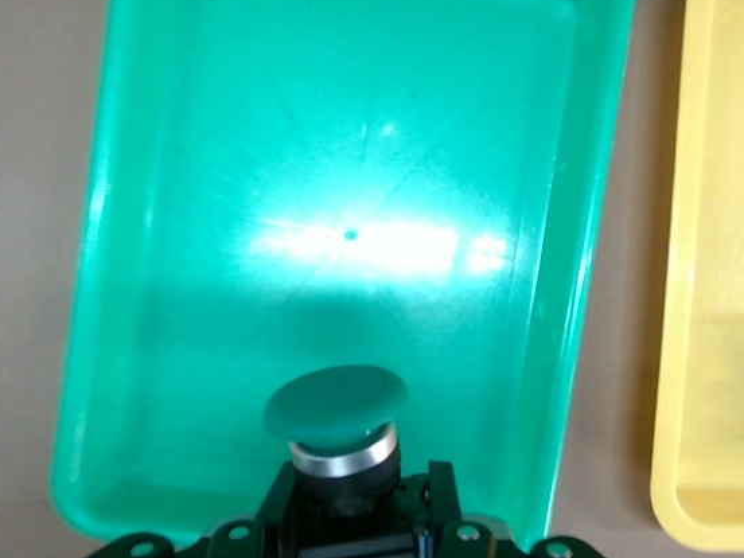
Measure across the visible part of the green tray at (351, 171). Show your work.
Actual span ≈ 24.7 cm
Opposite edges: (85, 224), (587, 286)
Span in pixels = √((587 − 85)² + (286 − 224)²) = 506 px
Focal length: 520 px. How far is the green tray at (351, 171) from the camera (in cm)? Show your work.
Distance from the camera = focal length × actual span ÷ span in pixels = 520 × 24.7 ÷ 506 = 25.4 cm
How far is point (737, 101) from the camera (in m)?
0.293
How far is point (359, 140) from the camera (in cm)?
27.7
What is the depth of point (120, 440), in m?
0.271
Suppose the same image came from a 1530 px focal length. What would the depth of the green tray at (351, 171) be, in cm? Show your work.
Distance from the camera = focal length × actual span ÷ span in pixels = 1530 × 24.7 ÷ 506 = 74.7 cm
